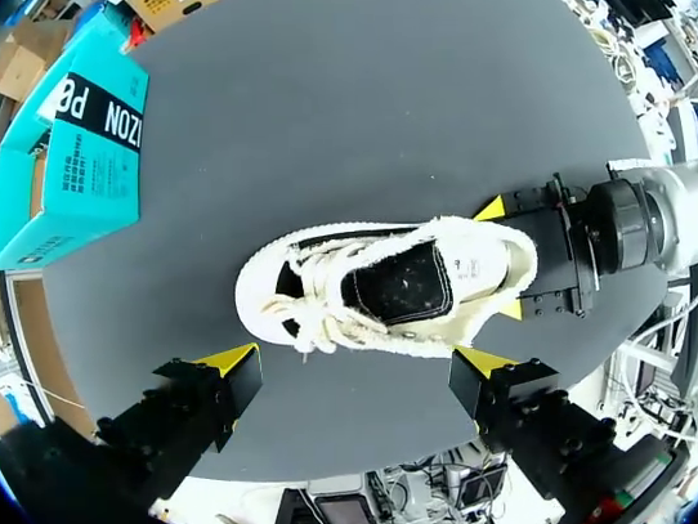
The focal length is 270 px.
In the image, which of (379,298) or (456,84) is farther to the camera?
(456,84)

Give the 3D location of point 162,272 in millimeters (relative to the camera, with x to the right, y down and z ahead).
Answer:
(-208, 13, 253)

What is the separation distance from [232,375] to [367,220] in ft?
0.62

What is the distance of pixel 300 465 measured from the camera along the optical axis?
0.26 meters

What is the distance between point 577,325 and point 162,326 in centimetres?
50.5

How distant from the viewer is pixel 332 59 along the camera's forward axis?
9.44 inches

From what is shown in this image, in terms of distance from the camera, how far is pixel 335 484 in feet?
2.59

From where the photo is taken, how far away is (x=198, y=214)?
0.818 ft

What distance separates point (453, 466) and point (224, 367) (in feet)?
3.59

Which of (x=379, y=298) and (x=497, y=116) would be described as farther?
(x=497, y=116)

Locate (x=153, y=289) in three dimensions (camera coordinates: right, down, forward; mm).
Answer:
(-225, 33, 254)

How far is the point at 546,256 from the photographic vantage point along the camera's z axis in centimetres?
20.9

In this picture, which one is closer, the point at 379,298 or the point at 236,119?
the point at 379,298

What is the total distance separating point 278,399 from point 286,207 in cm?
19.8

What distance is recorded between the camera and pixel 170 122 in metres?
0.24

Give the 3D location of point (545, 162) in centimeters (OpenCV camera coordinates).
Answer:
(22.7, -11.4, 24.0)

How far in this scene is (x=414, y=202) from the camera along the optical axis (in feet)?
0.80

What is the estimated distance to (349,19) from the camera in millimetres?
237

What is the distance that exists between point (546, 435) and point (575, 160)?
1.167 ft

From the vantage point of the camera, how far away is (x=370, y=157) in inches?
9.61

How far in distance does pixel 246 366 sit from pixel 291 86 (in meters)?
0.27
